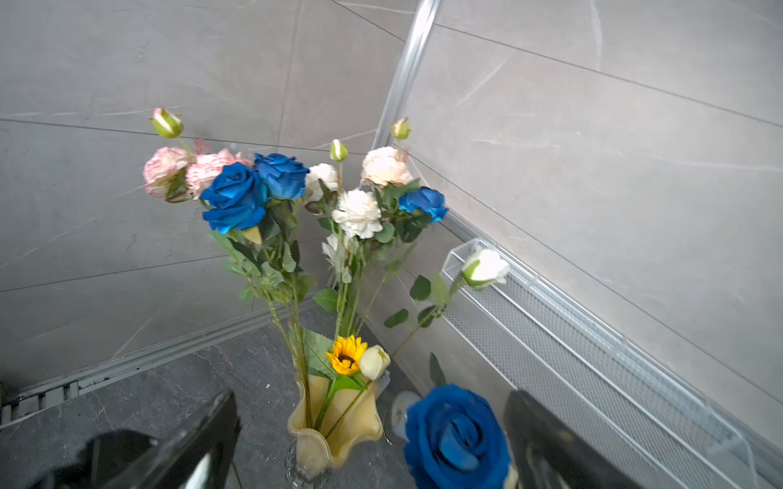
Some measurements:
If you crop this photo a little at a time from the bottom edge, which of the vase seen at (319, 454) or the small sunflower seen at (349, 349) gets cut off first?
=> The vase.
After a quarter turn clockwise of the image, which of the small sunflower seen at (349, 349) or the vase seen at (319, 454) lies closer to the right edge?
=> The small sunflower.
